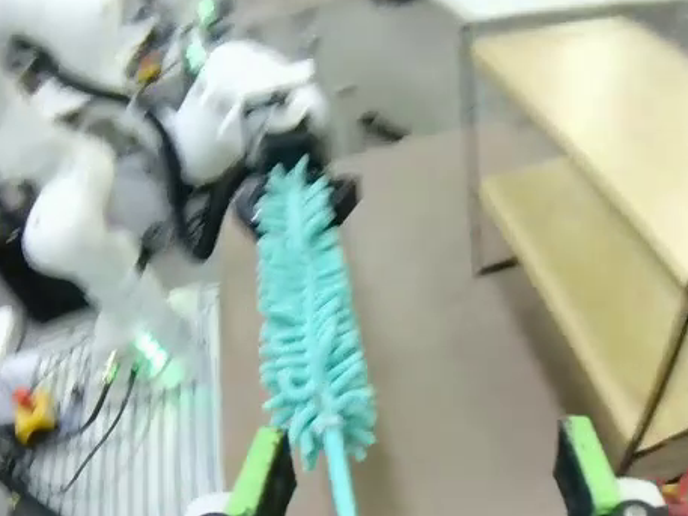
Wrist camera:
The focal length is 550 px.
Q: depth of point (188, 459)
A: 81.8 cm.
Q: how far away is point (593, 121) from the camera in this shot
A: 37.6 cm.
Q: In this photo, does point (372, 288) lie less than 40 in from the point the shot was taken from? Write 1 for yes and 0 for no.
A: 1
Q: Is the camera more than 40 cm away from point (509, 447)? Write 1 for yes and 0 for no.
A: 1
